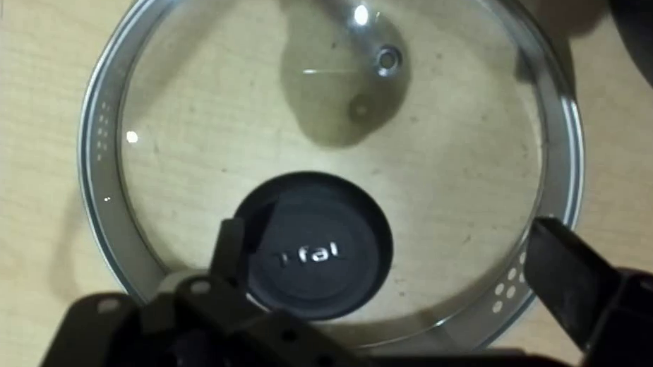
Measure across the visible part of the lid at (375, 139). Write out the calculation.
Real span ≈ 19.7 cm
Endpoints: (82, 137), (579, 141)
Span in the image = √((579 - 82)² + (141 - 137)²) = 497 px
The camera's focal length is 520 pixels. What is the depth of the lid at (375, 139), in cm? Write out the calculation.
Distance = focal length × real span / span in the image = 520 × 19.7 / 497 = 20.6 cm
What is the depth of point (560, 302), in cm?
14.1
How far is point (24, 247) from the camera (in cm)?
27.7
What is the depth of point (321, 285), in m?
0.166
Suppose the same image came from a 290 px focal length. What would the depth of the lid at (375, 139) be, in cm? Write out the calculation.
Distance = focal length × real span / span in the image = 290 × 19.7 / 497 = 11.5 cm
